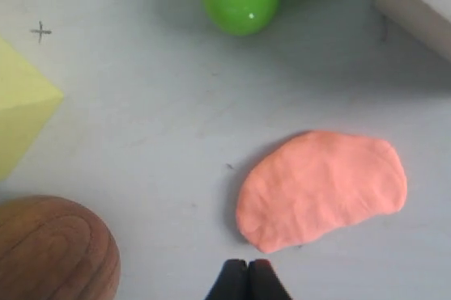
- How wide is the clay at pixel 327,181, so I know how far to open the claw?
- 1.7 in
